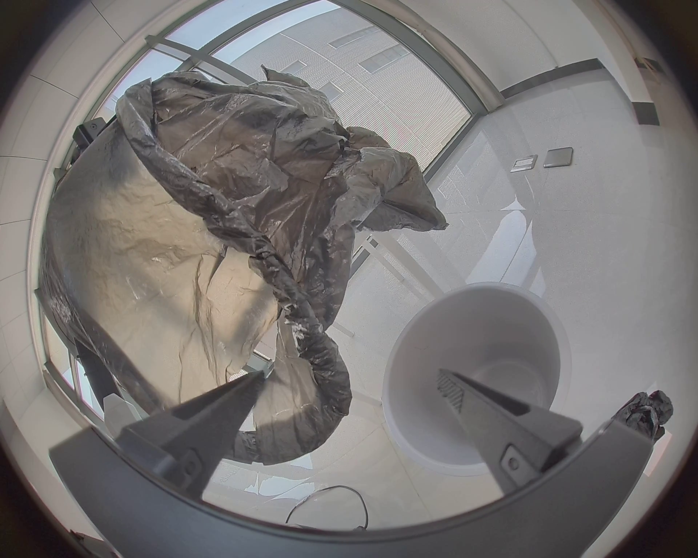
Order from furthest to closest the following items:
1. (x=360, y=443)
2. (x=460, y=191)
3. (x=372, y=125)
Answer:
(x=372, y=125) → (x=460, y=191) → (x=360, y=443)

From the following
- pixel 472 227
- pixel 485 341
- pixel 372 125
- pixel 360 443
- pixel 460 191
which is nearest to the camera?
pixel 485 341

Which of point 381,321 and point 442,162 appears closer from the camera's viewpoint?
point 381,321

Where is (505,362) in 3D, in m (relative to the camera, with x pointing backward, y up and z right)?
(-0.284, -0.165, 0.311)

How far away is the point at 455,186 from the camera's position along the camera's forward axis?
894mm

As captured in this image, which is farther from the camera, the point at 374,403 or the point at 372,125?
the point at 372,125

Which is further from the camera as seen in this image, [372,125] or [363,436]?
[372,125]

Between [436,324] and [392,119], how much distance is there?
156.4cm

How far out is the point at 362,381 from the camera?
0.603 meters

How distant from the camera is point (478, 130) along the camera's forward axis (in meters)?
1.066

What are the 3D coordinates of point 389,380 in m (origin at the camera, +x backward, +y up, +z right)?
(-0.237, -0.141, 0.056)

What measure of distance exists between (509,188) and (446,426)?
0.824 m

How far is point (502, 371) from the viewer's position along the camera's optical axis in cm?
28.2

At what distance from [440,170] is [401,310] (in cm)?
114.6

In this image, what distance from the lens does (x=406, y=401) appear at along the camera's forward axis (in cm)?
22.9

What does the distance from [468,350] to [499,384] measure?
107 mm

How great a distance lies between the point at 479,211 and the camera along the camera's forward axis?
63.7cm

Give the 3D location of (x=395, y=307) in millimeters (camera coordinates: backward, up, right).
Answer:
(-720, -112, 185)

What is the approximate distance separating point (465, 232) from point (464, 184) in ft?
1.346

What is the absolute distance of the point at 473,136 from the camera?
1084mm

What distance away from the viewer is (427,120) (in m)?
1.191

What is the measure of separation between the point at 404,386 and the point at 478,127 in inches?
76.85

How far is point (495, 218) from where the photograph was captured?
0.547 metres
